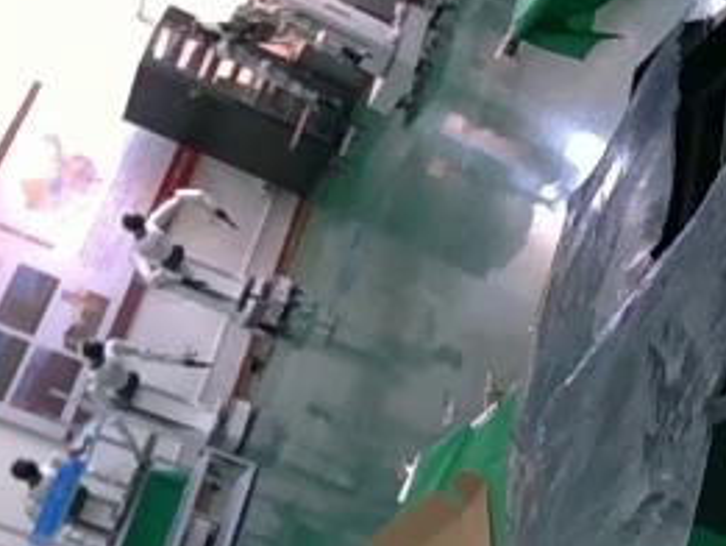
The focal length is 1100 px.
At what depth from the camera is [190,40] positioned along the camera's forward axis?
8499mm

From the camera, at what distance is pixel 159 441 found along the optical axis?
7.514 m

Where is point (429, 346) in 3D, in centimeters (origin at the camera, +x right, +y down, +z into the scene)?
(27.5, 30.2, 441.9)

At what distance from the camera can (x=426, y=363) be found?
14.337 ft

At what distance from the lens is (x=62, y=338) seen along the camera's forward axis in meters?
8.199

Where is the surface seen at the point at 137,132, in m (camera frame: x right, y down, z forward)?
(-1.769, -1.100, 8.940)

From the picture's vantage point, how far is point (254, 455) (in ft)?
23.699

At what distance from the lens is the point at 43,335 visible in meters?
8.164

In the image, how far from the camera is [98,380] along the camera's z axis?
23.499ft

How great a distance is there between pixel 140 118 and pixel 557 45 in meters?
7.126

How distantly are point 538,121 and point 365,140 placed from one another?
12.271 ft

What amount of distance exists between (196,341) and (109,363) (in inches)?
51.83

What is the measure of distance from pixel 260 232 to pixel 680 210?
8.095 meters

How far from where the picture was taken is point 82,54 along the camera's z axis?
9.025m

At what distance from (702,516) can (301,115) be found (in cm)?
783.4

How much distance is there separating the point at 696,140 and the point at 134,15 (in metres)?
8.950

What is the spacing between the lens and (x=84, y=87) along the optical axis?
352.37 inches

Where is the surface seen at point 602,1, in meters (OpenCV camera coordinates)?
(0.413, -0.465, 1.885)
